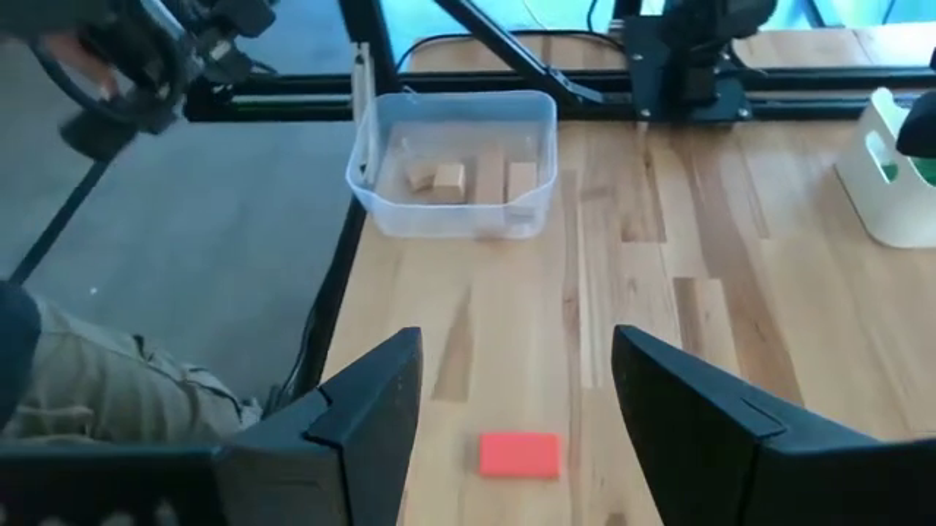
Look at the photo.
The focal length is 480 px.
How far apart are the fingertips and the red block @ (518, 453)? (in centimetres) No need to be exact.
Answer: about 28 centimetres
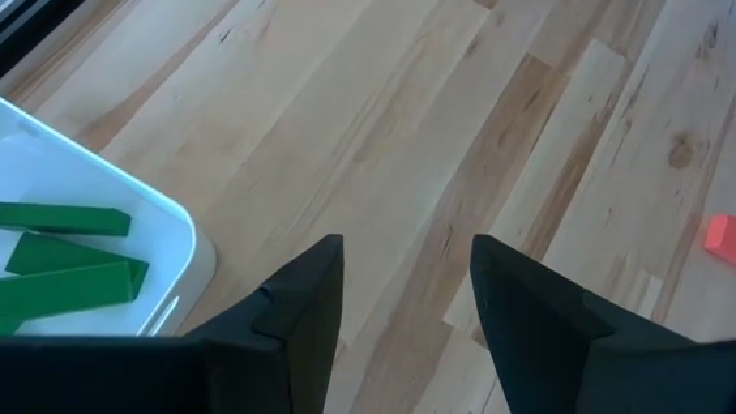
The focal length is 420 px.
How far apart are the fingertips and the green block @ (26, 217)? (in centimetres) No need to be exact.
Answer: about 27 centimetres
